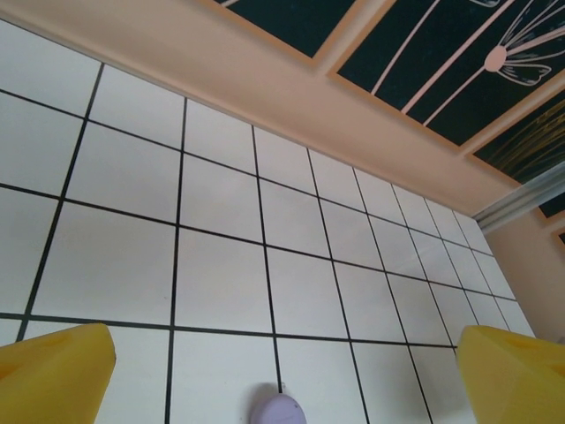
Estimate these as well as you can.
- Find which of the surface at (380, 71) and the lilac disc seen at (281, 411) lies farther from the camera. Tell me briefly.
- The surface at (380, 71), by depth.
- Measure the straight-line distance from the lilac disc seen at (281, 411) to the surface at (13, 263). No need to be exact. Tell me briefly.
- Around 23 centimetres.
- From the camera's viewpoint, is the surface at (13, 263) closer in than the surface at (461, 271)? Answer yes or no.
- Yes
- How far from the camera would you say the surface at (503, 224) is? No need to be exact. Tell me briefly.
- Somewhere near 82 centimetres.
